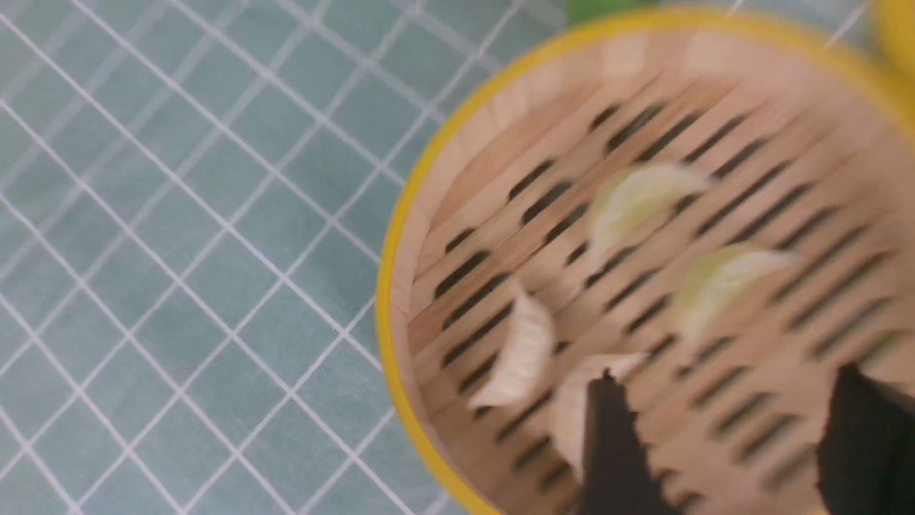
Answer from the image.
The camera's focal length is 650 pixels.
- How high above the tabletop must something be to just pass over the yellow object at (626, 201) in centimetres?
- About 5 cm.
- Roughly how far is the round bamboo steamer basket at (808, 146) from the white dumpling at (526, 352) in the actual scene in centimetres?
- About 14 cm.
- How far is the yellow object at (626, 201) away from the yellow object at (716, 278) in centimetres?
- About 5 cm.
